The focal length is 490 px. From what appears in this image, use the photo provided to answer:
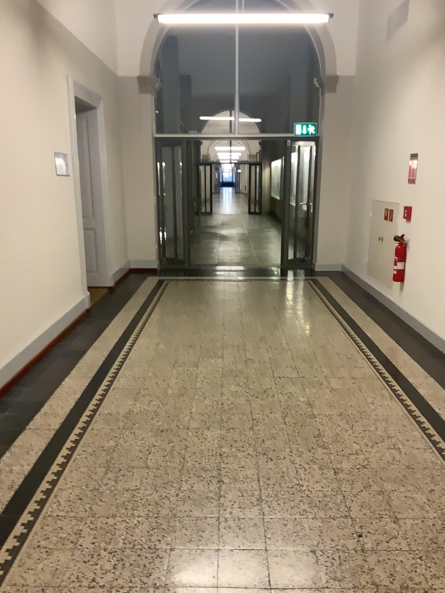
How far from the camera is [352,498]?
2365 millimetres

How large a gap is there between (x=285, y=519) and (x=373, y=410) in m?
1.27

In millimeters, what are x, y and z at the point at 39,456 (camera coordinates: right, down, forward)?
(-996, 910, 2689)

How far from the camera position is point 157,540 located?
2102 millimetres

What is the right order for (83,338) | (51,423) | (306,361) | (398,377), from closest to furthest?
1. (51,423)
2. (398,377)
3. (306,361)
4. (83,338)

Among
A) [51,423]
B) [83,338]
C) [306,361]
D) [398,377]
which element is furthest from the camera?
[83,338]

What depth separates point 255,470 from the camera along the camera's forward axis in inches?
102

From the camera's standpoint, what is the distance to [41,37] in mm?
4391

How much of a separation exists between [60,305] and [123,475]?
253cm

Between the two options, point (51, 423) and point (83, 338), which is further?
point (83, 338)

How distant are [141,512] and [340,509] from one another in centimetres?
92

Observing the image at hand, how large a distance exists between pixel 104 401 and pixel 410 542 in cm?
209

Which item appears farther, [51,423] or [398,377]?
[398,377]

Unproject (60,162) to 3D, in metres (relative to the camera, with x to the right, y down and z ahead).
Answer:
(-1.56, -1.24, 4.76)

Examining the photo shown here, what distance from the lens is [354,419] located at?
3.13m

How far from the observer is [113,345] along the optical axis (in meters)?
4.45

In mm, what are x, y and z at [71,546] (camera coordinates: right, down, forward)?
(-628, 1078, 2064)

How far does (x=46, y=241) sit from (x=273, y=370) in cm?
229

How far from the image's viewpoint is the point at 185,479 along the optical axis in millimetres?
2512

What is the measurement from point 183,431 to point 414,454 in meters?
1.34

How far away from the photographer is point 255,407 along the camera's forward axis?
3.30 meters

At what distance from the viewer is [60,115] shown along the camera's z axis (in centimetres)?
479
